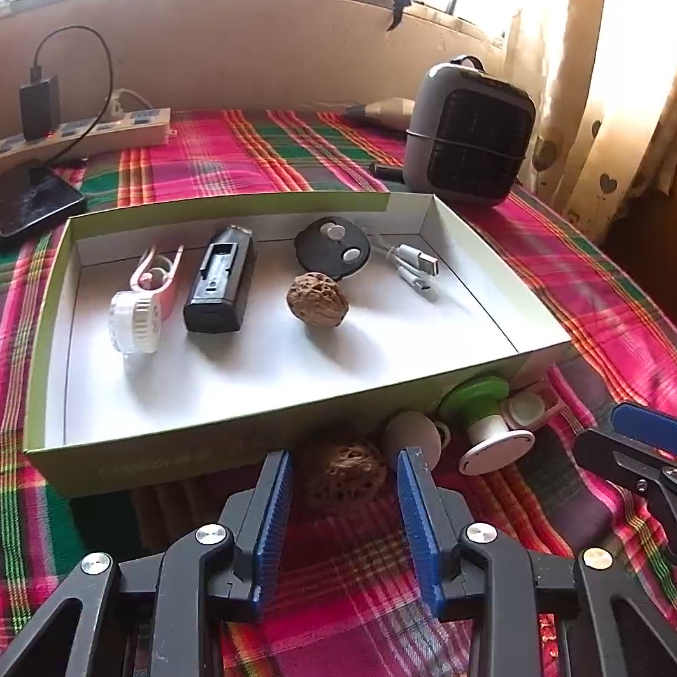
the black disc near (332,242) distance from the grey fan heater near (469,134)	185 mm.
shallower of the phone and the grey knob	The grey knob.
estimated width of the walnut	30 mm.
